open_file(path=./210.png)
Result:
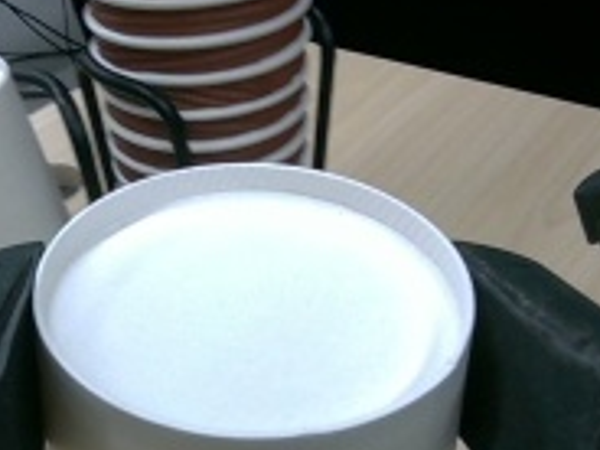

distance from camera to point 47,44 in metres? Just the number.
1.948
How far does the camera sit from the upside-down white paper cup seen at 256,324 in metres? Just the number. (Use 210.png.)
0.088
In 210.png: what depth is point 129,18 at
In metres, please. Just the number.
0.246
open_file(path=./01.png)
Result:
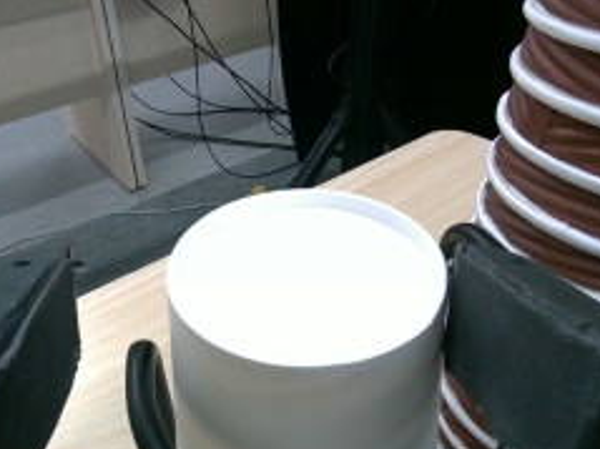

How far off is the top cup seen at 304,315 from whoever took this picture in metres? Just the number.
0.088
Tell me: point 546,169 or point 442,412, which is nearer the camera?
point 546,169
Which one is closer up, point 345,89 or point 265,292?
point 265,292
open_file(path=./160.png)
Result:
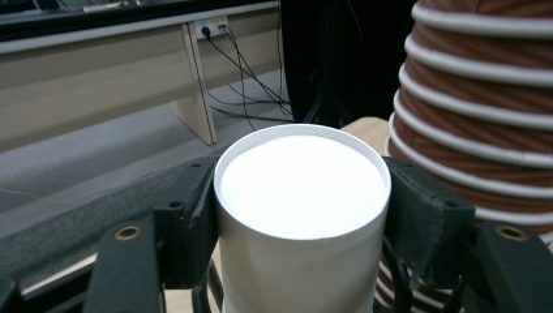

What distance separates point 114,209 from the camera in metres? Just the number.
1.284
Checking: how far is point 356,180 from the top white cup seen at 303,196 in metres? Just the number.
0.018
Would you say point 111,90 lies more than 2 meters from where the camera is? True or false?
false
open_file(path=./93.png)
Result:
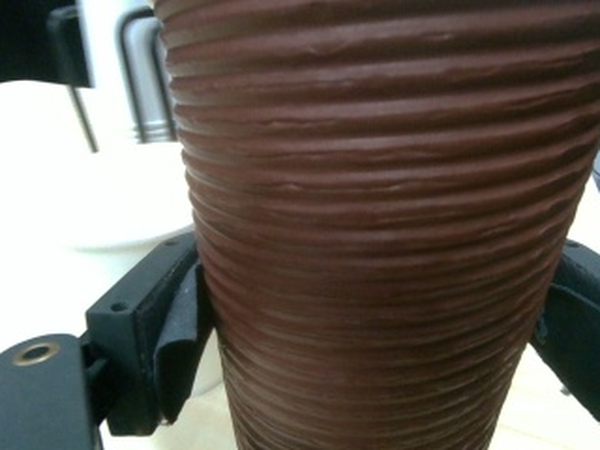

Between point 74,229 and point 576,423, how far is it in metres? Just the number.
0.201
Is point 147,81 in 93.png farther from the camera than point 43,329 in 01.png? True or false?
true
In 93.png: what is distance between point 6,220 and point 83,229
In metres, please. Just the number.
0.238
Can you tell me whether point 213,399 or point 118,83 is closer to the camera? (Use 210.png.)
point 213,399
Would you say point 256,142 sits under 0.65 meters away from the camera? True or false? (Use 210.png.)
true
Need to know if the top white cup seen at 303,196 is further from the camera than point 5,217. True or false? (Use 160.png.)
false
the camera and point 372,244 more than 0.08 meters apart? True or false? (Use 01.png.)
true
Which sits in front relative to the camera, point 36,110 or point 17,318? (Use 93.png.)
point 17,318
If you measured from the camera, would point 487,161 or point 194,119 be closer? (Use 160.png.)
point 487,161
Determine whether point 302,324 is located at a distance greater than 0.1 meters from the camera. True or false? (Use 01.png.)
false
